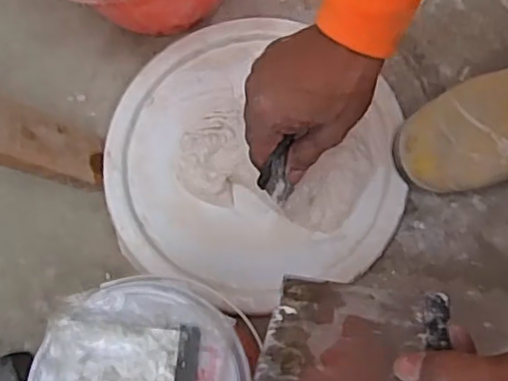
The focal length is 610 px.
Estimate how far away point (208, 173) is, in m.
0.593
